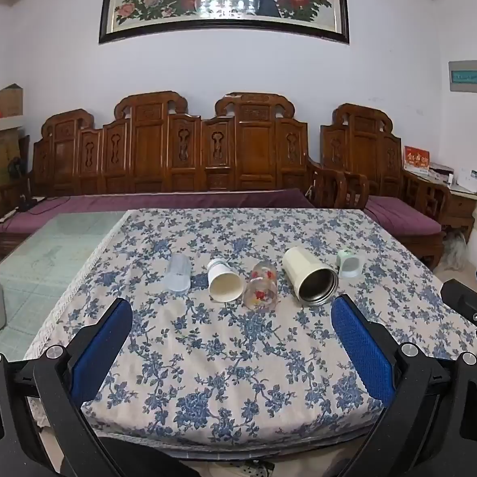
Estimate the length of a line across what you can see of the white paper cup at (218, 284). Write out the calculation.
Real size ~ 6.7 cm
Edges: (209, 294), (233, 270)
Size in pixels = sqrt((233 - 209)**2 + (294 - 270)**2) = 34 px
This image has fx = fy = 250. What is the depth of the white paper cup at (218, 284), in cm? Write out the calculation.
Distance = focal length * real size / size in pixels = 250 * 6.7 / 34 = 49.3 cm
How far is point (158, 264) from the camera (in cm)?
60.6
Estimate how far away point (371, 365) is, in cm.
7.0
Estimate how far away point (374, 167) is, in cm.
155.2
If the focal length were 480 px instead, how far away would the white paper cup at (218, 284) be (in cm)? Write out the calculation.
Distance = focal length * real size / size in pixels = 480 * 6.7 / 34 = 94.6 cm
